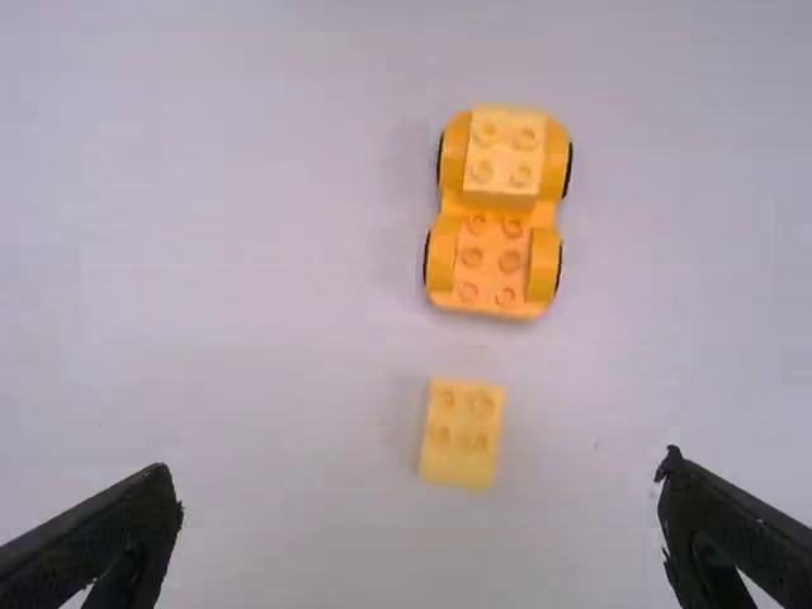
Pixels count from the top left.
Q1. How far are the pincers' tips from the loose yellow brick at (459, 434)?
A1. 11.8 cm

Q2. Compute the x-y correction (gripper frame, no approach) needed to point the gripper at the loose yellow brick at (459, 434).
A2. right: 1.8 cm / down: 6.7 cm

